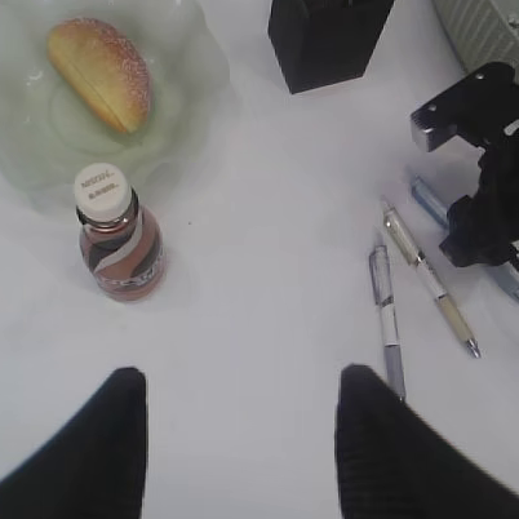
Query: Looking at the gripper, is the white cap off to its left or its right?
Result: Hmm, left.
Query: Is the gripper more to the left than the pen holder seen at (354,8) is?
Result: yes
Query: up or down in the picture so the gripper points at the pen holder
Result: Should be up.
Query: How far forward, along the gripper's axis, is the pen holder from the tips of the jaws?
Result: About 41.4 centimeters, forward only.
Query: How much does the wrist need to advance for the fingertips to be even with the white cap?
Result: Estimated 25.1 centimeters.
